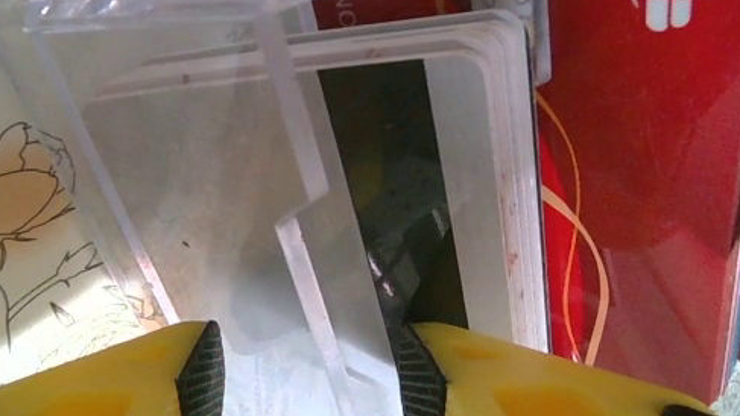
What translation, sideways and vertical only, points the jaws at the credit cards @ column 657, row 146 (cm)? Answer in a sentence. Before approaching the credit cards @ column 657, row 146, the arm must first move 4.5 cm to the right and 3.6 cm up.
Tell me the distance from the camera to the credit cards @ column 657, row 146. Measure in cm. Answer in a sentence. The credit cards @ column 657, row 146 are at a depth of 7.8 cm.
